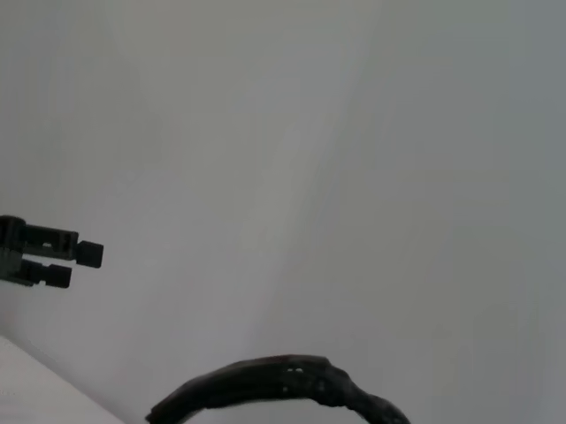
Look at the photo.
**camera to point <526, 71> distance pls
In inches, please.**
roughly 17.4 in

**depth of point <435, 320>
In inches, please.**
roughly 17.4 in

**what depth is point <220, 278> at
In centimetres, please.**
roughly 55.9 cm

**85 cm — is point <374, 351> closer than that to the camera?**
yes

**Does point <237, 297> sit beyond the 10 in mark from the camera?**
yes

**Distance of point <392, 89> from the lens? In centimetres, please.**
roughly 50.4 cm

